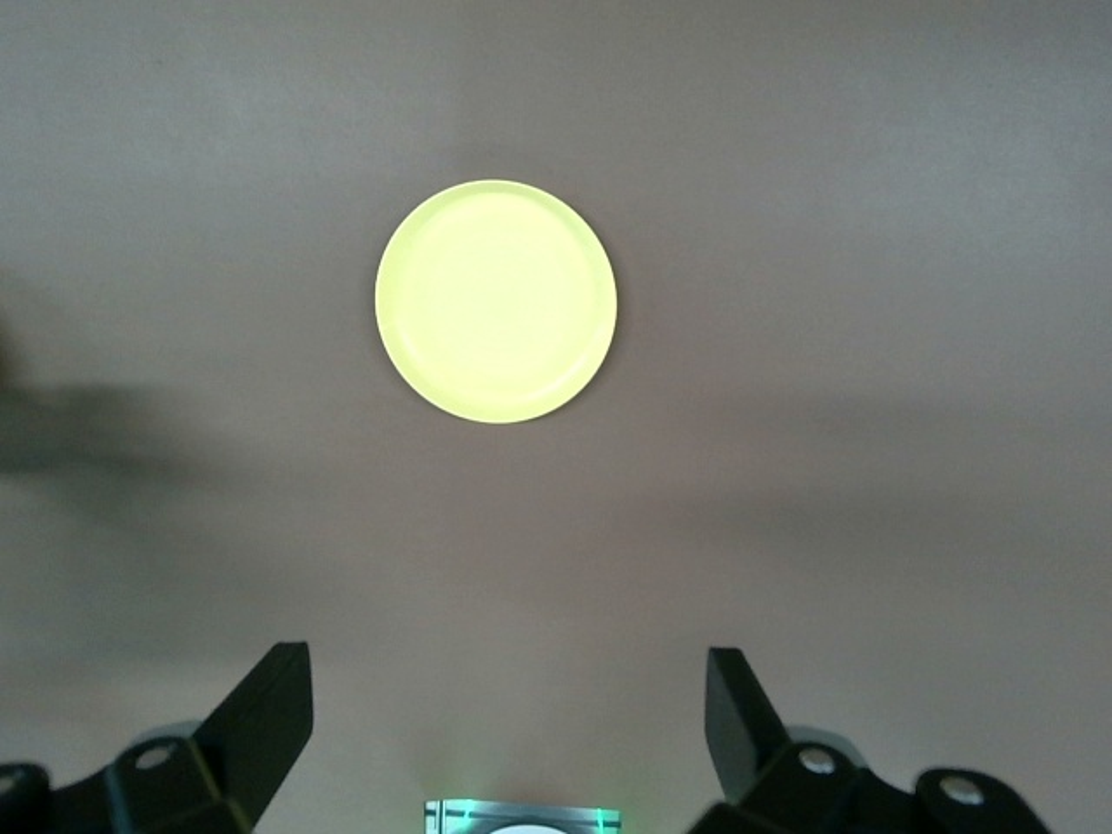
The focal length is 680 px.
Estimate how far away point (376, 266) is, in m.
0.522
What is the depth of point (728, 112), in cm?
49.2
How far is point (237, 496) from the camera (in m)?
0.564
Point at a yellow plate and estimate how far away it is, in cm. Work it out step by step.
Location: (499, 301)
Edges: (496, 179), (496, 423)
Span in pixels = 423 - 179 = 244 px
True span ≈ 18.5 cm
Distance = focal length × true span / span in pixels = 680 × 18.5 / 244 = 51.6 cm
